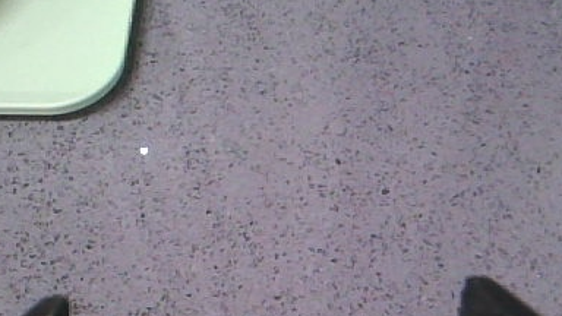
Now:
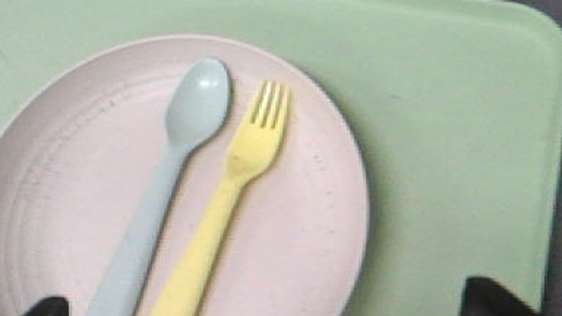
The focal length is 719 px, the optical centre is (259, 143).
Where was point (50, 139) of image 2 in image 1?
out of view
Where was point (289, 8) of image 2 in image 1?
out of view
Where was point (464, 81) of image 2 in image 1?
out of view
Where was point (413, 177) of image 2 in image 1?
out of view
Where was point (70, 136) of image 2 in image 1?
out of view
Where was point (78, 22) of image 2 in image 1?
out of view
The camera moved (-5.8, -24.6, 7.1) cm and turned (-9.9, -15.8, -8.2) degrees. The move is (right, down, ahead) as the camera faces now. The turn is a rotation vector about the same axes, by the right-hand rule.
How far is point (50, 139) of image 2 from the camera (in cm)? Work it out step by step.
Match in image 1: out of view, so can't triangulate
Estimated depth ~ 39.5 cm
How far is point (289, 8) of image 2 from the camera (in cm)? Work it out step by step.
Match in image 1: out of view, so can't triangulate
Estimated depth ~ 42.1 cm
